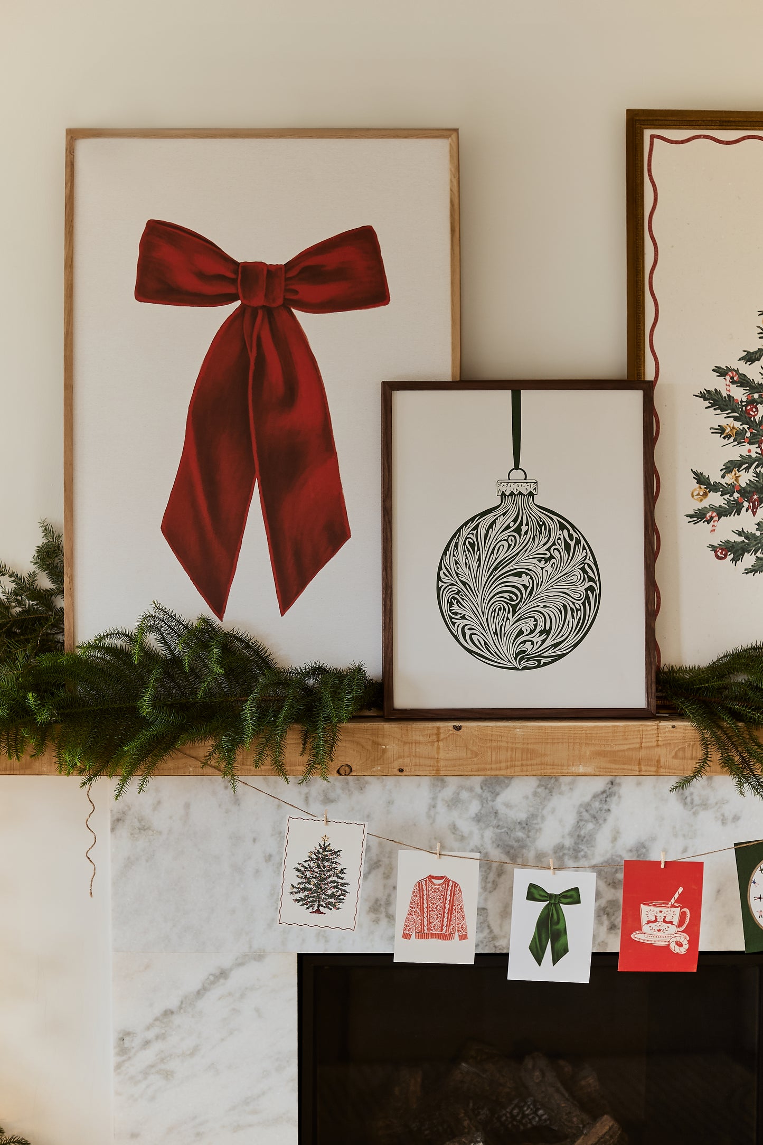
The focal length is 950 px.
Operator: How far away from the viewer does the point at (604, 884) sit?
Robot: Around 1.25 m
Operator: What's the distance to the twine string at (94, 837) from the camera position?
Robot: Around 1.26 m
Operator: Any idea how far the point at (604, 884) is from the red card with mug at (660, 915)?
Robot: Around 0.08 m
